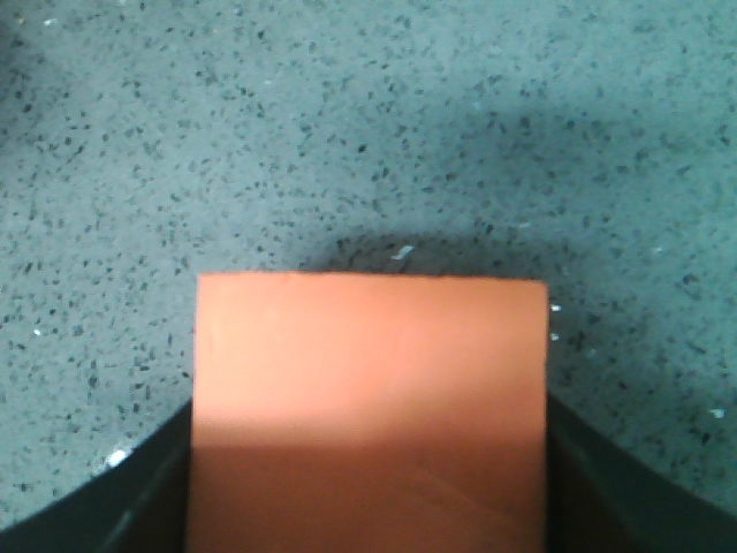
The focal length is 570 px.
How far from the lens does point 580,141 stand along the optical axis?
0.525 ft

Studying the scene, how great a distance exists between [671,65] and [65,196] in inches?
7.00

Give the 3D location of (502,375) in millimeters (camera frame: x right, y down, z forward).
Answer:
(20, 16, 83)

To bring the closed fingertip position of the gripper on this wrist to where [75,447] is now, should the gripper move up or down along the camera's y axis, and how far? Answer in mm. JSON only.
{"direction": "down", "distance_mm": 18}

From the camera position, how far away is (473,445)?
0.279 feet

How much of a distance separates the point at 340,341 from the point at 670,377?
0.358 feet

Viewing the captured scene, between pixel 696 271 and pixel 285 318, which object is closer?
pixel 285 318

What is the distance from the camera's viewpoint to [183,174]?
165mm

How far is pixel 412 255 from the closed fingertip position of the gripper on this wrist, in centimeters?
5.5

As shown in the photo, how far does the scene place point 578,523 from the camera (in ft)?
0.216

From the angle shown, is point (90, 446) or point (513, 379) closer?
point (513, 379)

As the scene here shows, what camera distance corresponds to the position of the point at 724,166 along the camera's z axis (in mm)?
157

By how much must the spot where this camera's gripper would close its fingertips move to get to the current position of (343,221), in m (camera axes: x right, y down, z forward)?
(-0.009, -0.044, 0.044)

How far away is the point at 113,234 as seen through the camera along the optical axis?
0.164 m

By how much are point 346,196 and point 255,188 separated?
0.087 feet

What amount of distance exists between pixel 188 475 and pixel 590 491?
54mm

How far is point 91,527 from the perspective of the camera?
0.064m

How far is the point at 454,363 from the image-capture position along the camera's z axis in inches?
3.27

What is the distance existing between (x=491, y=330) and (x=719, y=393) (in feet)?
0.331

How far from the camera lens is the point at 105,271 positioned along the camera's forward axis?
16.3cm

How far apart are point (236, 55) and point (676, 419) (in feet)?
0.519

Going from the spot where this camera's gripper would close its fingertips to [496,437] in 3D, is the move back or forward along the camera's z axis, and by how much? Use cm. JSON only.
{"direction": "back", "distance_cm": 3.1}

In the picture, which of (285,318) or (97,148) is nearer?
(285,318)

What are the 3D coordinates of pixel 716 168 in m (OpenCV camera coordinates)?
(0.097, -0.026, 0.157)

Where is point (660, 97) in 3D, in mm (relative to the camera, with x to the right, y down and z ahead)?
(83, -46, 161)
